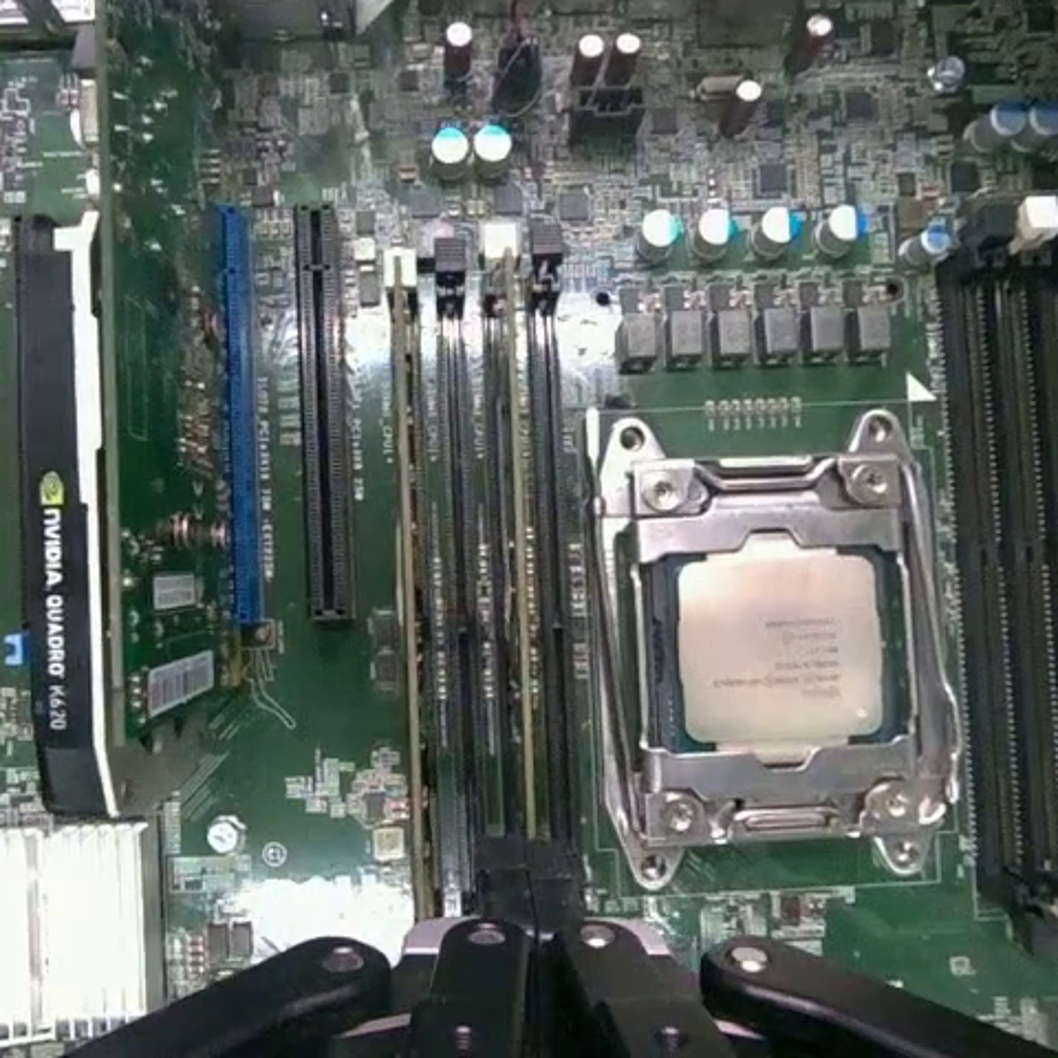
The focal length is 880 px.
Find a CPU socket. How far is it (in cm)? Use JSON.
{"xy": [776, 704], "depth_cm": 18.6}
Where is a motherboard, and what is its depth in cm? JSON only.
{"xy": [355, 446], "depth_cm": 19.4}
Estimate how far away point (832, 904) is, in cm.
19.1
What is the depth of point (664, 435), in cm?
19.5
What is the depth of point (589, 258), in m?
0.197
